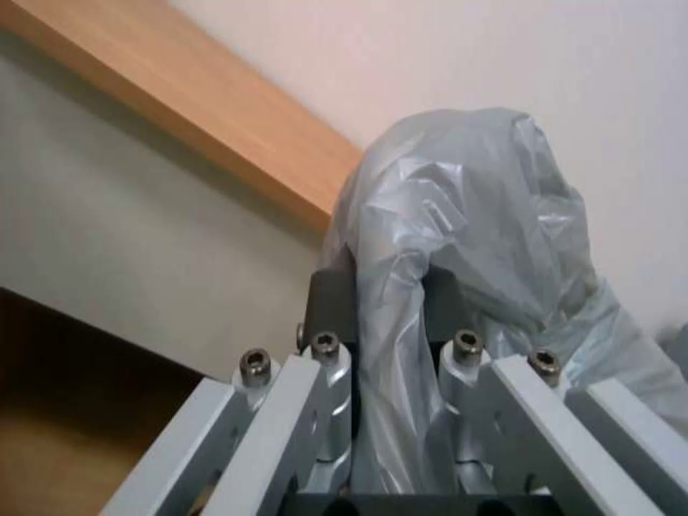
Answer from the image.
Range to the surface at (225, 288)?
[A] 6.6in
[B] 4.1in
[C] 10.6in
[C]
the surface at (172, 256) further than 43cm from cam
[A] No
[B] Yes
[A]
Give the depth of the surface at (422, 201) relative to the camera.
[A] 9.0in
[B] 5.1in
[B]
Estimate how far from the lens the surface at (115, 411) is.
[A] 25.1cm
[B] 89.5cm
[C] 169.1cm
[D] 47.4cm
[D]
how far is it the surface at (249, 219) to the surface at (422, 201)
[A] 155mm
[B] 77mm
[A]
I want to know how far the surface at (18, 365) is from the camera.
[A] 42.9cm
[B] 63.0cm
[A]
